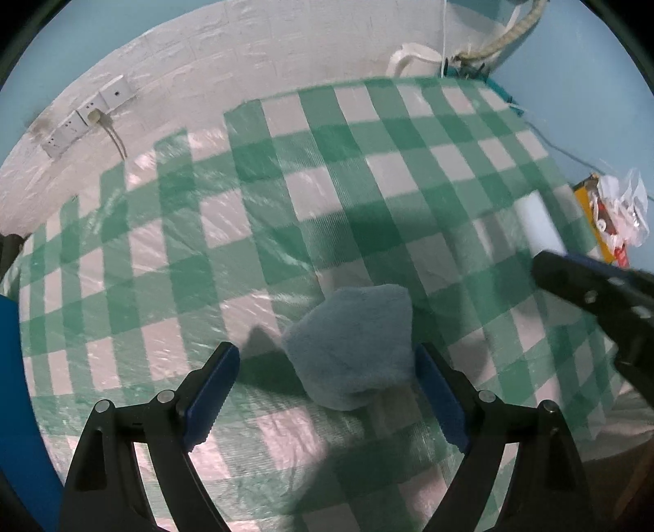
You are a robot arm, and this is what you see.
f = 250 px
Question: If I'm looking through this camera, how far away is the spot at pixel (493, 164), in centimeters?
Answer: 17.0 cm

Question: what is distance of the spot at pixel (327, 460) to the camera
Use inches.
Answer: 4.4 in

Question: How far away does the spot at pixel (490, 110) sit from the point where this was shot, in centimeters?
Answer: 18.0 cm

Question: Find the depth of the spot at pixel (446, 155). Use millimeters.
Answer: 171 mm

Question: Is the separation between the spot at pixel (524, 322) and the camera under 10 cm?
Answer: no

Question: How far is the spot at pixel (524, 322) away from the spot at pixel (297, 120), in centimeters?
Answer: 22.4 cm

